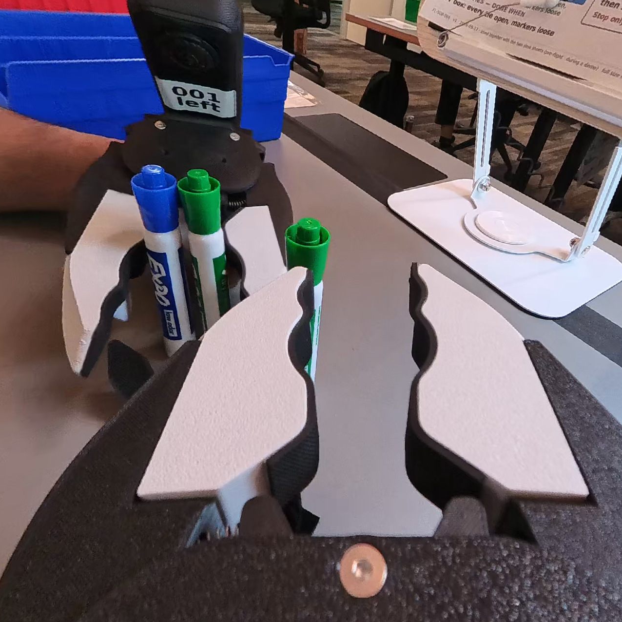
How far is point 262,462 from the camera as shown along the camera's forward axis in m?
0.069

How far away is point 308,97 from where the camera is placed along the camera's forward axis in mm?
689

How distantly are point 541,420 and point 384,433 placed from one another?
165mm

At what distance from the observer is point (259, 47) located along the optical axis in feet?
1.665

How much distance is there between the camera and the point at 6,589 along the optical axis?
0.059 m

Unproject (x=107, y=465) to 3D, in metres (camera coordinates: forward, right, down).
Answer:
(0.072, -0.033, 0.026)

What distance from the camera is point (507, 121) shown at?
189.1 centimetres

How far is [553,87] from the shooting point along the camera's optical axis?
247mm

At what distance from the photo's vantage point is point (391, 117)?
8.251ft

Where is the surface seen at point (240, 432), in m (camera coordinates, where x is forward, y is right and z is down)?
(0.075, -0.012, 0.022)

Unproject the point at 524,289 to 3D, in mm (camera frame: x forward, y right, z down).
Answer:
(325, 191, -19)

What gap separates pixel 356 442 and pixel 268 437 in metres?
0.162

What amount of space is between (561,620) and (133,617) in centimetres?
4.9

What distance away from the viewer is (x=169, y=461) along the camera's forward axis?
7.2 cm

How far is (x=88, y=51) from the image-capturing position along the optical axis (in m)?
0.520
